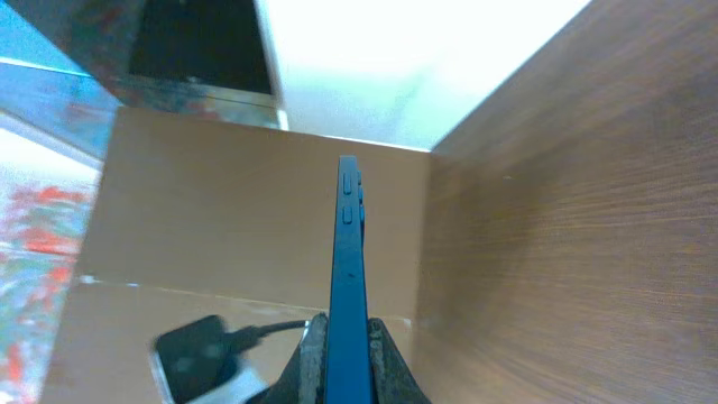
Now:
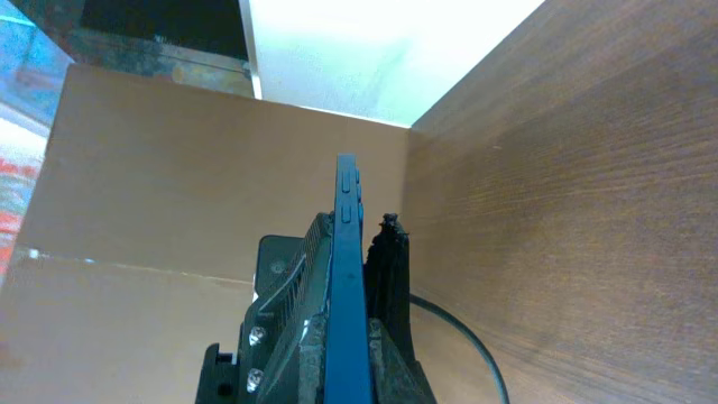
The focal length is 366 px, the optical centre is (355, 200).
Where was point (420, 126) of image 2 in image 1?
[440, 149]
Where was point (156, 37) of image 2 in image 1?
[191, 79]
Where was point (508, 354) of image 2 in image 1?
[522, 377]
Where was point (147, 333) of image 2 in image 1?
hidden
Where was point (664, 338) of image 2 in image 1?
[658, 369]
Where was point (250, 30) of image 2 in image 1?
[276, 73]
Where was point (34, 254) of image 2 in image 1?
[89, 279]
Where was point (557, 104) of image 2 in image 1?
[560, 141]
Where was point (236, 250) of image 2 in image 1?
[266, 273]
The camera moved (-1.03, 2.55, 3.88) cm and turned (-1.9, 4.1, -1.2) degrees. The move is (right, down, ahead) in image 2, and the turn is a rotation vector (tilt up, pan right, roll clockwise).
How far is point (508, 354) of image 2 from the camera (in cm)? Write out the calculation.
In image 1: (522, 377)
Lens distortion: small
Without the rotation = (522, 377) rotated by (1.9, -4.1, 1.2) degrees = (486, 360)
Parallax in x = 486 − 508 = -22 px
Pixels from centre = 486 − 355 = 131 px
Depth = (focal length × move right − pixels from centre × move ahead) ÷ parallax = (366 × (-1.03) − 131 × 3.88) ÷ (-22) = (-376.98 − 508.28) ÷ (-22) = -885.26 ÷ (-22) = 40.2 cm
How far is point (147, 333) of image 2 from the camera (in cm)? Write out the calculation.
In image 1: hidden, so can't triangulate
Depth ≈ 67.6 cm
